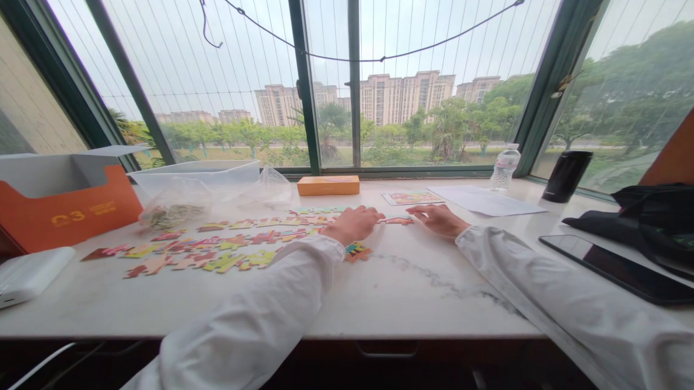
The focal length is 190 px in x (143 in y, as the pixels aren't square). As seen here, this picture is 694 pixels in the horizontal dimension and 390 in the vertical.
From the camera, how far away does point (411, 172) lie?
2.942 ft

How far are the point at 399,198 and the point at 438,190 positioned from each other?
0.189m

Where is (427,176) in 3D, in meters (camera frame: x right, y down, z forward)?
(0.390, -0.121, 0.905)

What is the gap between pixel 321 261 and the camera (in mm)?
276

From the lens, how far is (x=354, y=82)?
73.6 centimetres

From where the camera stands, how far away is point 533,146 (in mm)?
826

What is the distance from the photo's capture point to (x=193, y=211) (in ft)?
1.812

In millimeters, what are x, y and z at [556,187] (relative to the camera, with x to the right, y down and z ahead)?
(669, -30, 585)

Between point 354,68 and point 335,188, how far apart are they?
24.46 inches

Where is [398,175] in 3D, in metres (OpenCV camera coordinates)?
(0.248, -0.123, 0.906)

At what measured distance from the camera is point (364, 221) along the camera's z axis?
0.376m

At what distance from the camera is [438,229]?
39.5 cm

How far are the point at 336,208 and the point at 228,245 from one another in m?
0.285

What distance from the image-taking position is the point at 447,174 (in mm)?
902

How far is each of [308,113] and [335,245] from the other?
70.3cm

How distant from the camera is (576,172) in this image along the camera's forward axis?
0.545m
